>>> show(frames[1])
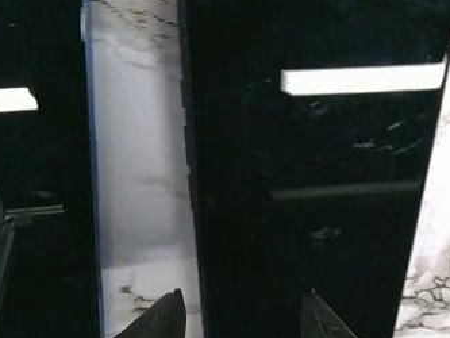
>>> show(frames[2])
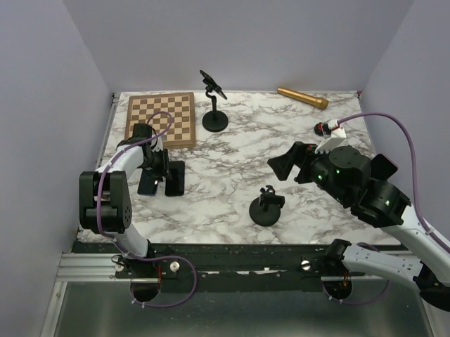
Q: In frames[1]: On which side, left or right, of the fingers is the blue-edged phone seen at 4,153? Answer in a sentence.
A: Measured against the claw, the blue-edged phone seen at 4,153 lies left.
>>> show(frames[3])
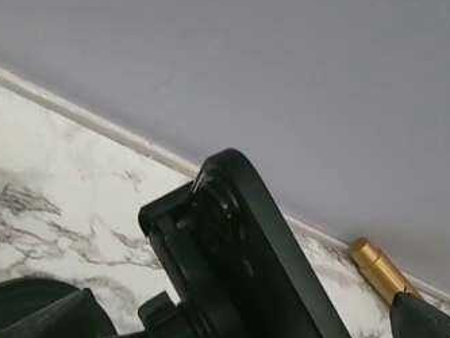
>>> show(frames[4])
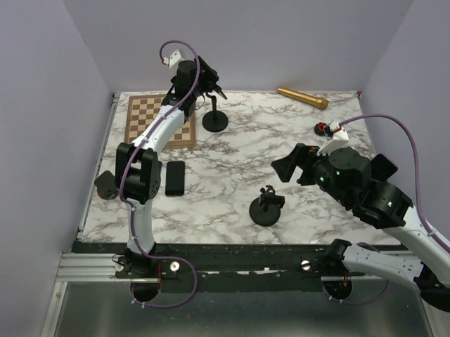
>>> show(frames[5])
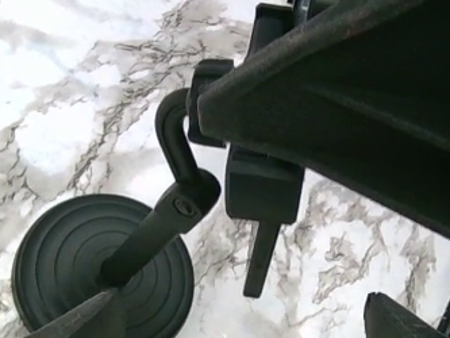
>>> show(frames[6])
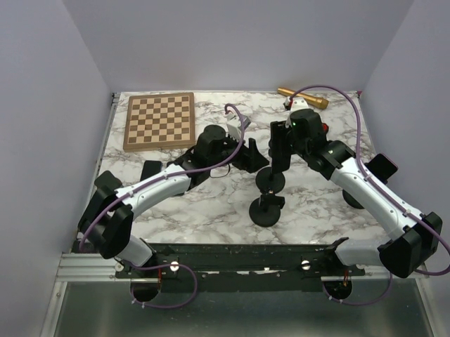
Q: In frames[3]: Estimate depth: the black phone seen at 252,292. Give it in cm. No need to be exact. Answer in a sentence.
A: The depth at the black phone seen at 252,292 is 15 cm.
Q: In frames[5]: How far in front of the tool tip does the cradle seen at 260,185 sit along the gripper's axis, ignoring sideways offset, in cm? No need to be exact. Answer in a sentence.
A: The gripper's remaining advance to be level with the cradle seen at 260,185 is 3 cm.
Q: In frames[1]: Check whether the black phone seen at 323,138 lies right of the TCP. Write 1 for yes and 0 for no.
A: 1
